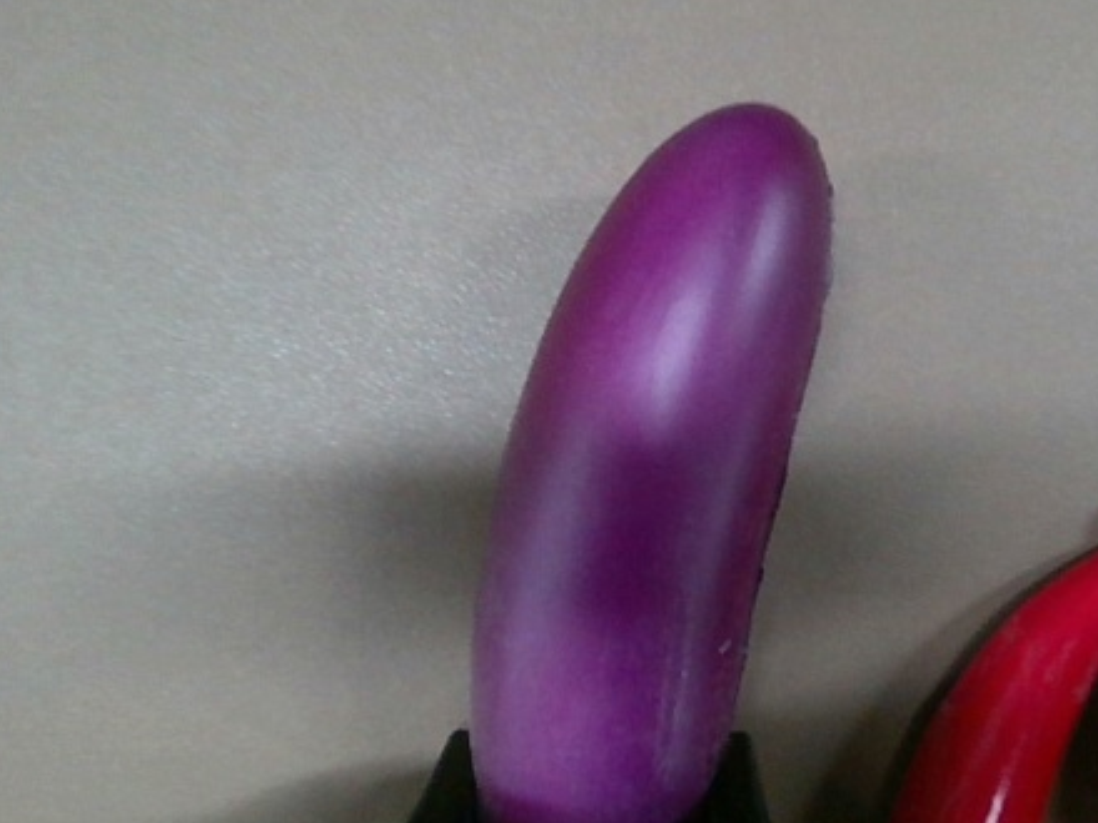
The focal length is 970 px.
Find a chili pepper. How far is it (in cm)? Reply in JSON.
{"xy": [986, 761], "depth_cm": 15.7}
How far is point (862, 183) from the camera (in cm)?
17.1
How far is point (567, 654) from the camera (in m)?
0.114
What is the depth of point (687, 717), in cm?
11.7
